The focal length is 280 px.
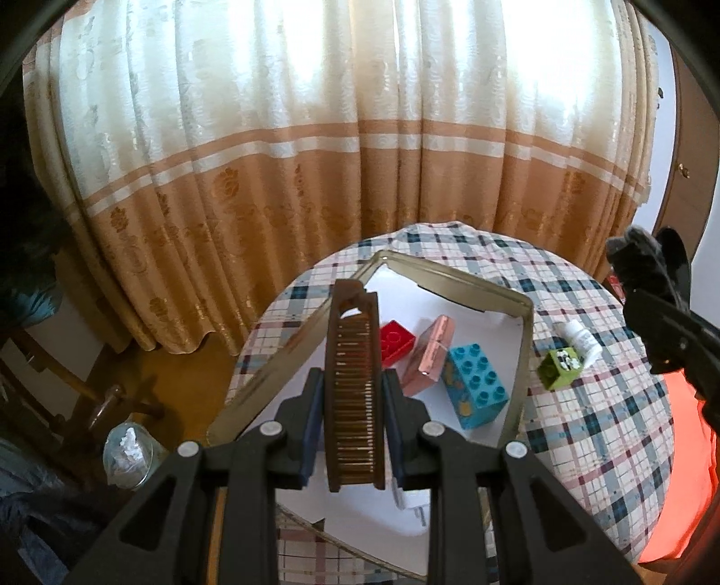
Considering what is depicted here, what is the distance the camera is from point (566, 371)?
21.0cm

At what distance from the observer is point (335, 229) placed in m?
0.667

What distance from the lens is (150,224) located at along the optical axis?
641 millimetres

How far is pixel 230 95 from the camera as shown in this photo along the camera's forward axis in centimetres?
44.1

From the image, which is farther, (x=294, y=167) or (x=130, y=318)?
(x=130, y=318)

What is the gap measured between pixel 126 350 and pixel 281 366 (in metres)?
1.288

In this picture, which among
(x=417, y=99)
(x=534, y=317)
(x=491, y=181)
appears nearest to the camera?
(x=534, y=317)

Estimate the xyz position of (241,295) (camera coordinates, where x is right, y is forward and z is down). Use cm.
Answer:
(-31.8, 74.9, -3.6)

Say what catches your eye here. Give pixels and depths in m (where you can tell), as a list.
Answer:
- blue brick (476, 386): 0.192 m
- wooden chair (70, 380)
- brown comb (353, 360): 0.119 m
- metal tray (524, 360): 0.219 m
- red brick (396, 341): 0.253 m
- glass jar (128, 455)

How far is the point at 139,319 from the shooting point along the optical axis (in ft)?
2.820

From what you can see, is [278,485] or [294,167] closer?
[278,485]

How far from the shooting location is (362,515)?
157 millimetres

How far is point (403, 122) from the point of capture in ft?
1.511

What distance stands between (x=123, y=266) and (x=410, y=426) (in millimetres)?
968

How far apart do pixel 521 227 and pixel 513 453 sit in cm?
80.8

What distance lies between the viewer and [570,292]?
1.070 feet

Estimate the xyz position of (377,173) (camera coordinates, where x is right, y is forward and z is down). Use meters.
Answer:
(0.056, 0.547, -0.292)

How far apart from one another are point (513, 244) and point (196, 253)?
2.512ft
